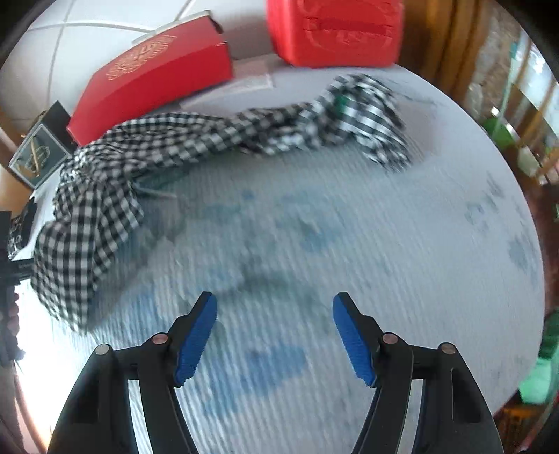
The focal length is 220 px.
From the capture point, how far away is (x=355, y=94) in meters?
0.20

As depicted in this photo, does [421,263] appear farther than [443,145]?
No

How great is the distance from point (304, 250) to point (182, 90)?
38.7 centimetres

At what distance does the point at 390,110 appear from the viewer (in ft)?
0.68

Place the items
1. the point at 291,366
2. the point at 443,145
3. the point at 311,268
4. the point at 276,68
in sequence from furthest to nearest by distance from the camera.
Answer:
the point at 276,68 > the point at 443,145 > the point at 311,268 > the point at 291,366

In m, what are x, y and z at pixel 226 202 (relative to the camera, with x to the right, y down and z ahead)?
(-0.054, -0.036, 0.222)

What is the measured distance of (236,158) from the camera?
0.814ft

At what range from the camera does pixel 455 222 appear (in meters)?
0.20

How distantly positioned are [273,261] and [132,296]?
0.15 m

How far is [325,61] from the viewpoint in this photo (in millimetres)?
337

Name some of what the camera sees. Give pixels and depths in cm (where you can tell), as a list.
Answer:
- round table (349,244): 19.8 cm
- black-and-white checked garment (167,147)
- red bag (335,31)
- dark green box (38,157)
- flat red box (157,73): 26.9 cm

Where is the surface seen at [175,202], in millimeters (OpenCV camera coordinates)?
(-116, -39, 227)

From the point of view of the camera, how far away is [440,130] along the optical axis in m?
0.26

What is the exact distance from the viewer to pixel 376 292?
0.18 metres

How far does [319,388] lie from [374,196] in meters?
0.20

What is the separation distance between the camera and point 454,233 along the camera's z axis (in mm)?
190

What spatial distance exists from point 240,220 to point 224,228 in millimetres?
18

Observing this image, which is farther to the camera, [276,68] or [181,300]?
[276,68]
